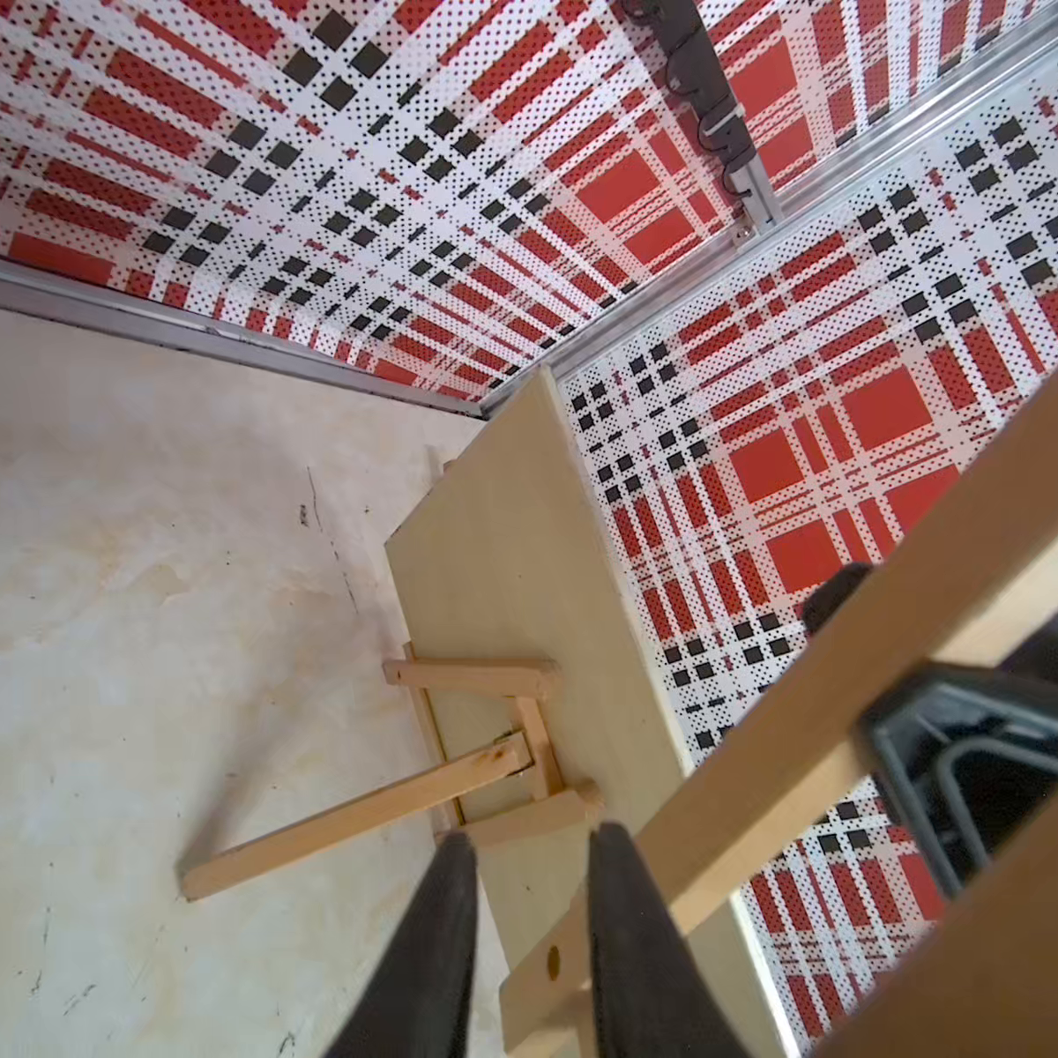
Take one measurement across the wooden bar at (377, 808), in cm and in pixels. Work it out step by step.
Real span ~ 23.4 cm
Edges: (181, 889), (526, 748)
Span in the image = sqrt((526 - 181)**2 + (889 - 748)**2) = 373 px
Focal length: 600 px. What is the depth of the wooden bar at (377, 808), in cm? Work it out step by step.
Depth = focal length * real span / span in the image = 600 * 23.4 / 373 = 37.6 cm
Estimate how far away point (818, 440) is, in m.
0.71
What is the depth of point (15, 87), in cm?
36.1
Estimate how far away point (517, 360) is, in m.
0.87
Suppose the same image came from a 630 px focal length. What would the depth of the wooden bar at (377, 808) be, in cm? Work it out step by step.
Depth = focal length * real span / span in the image = 630 * 23.4 / 373 = 39.5 cm
